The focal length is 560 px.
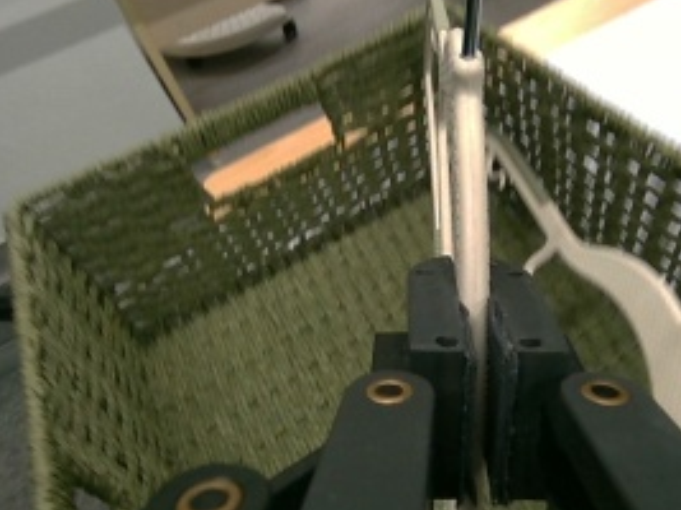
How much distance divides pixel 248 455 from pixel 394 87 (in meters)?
0.226

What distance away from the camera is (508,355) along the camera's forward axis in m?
0.077

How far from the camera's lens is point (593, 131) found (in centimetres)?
23.9

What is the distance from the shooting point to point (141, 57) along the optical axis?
1325 millimetres

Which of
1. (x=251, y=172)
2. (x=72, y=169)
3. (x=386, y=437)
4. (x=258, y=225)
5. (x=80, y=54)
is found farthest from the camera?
(x=72, y=169)

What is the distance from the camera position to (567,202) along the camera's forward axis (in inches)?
11.26

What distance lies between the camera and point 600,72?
0.433 meters

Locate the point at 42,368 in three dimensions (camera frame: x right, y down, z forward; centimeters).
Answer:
(-11.1, 4.3, 22.2)

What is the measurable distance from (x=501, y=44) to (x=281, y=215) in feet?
0.540

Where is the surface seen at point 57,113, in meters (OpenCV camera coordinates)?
(-0.624, -0.314, 1.326)

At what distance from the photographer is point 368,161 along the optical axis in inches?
14.24

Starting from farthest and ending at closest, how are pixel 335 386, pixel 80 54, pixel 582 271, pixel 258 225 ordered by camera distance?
pixel 80 54 → pixel 258 225 → pixel 335 386 → pixel 582 271

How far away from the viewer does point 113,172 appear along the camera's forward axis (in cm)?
29.8

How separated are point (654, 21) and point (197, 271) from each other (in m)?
0.433

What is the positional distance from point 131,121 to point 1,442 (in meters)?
0.749

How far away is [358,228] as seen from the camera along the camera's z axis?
1.248ft

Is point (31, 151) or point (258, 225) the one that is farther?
point (31, 151)

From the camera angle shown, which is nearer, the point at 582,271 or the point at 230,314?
the point at 582,271

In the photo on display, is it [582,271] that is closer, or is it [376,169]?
[582,271]

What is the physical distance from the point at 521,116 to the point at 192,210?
19.0 centimetres

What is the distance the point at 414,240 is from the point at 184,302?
0.152 metres

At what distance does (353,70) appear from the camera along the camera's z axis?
32.0cm

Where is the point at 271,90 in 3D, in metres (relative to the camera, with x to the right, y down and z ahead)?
(-0.036, -0.089, 0.308)
